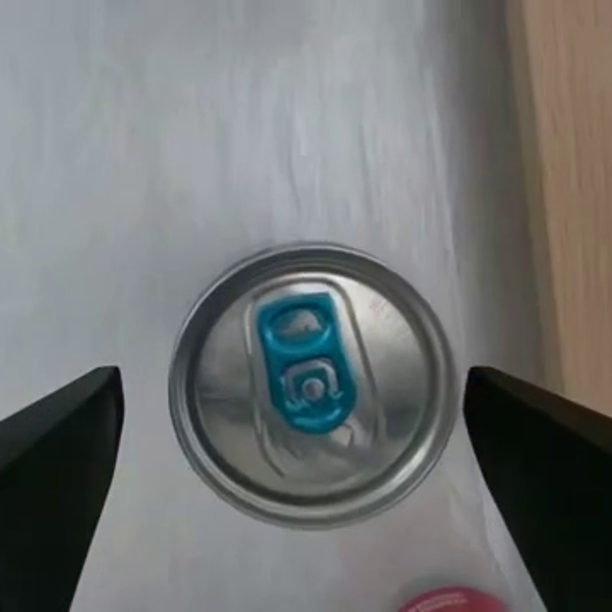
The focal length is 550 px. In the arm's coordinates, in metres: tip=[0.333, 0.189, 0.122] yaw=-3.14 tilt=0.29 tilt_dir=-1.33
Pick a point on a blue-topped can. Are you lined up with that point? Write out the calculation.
Blue-topped can: pixel (315, 400)
Spot straight below the gripper: (302, 399)
Gap right in the image ≈ 0.002 m
Gap up in the image ≈ 0.003 m
Image right, in the arm's axes = (cos(yaw), sin(yaw)) = (cos(-3.14), sin(-3.14)) = (-1.000, -0.002)
Image up, in the arm's axes = (-sin(yaw), cos(yaw)) = (0.002, -1.000)
Move = gap right × image right + gap up × image up = 0.002 × (-1.000, -0.002) + 0.003 × (0.002, -1.000) = (-0.002, -0.003) m
New position = tip + move = (0.333, 0.189) + (-0.002, -0.003) = (0.331, 0.186) m
Distance to move = √((-0.002)² + (-0.003)²) = 0.004 m
Lined up (within 0.02 m)? 0.004 < 0.02, so yes
